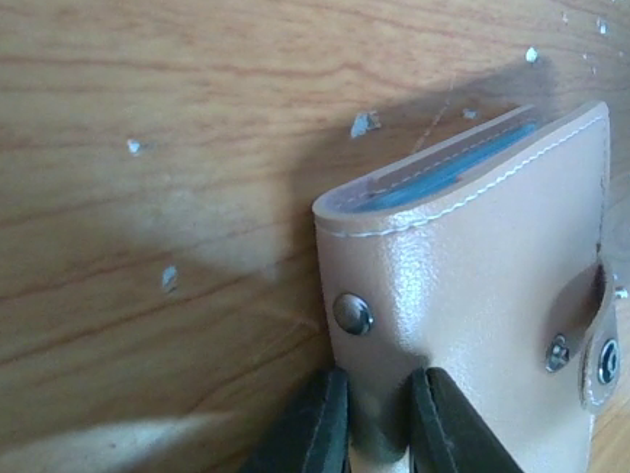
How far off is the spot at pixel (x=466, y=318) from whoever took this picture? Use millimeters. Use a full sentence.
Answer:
Along the camera's viewing axis, the spot at pixel (x=466, y=318) is 94 mm out.
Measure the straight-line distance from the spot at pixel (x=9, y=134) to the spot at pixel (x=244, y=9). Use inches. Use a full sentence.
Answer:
Measured point to point, the spot at pixel (x=9, y=134) and the spot at pixel (x=244, y=9) are 1.2 in apart.
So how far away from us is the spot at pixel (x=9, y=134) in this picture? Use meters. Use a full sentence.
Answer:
The range from the camera to the spot at pixel (x=9, y=134) is 0.058 m.
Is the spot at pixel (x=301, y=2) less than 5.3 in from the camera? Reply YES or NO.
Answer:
YES
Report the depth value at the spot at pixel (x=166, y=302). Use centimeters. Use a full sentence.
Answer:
From where the picture was taken, the spot at pixel (x=166, y=302) is about 7.5 cm away.
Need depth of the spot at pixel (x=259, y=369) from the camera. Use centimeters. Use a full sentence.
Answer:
Seen from the camera, the spot at pixel (x=259, y=369) lies at a depth of 8.8 cm.
